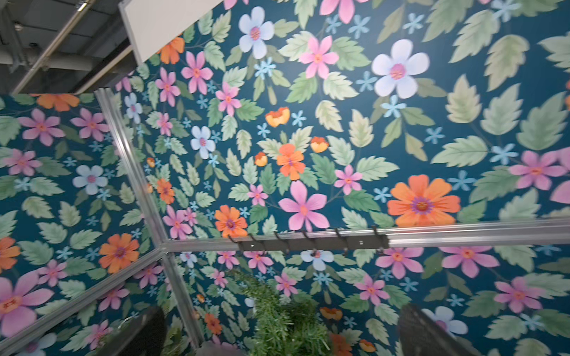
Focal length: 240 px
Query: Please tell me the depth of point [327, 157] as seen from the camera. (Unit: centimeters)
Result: Roughly 51.6 centimeters from the viewpoint.
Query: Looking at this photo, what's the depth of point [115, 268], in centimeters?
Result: Approximately 73.4 centimeters.
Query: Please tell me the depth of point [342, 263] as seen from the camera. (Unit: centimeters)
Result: Roughly 57.9 centimeters.
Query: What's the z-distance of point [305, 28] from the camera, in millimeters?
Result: 462 millimeters.
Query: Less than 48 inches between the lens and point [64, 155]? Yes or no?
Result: Yes.
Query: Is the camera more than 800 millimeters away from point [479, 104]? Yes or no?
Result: No.
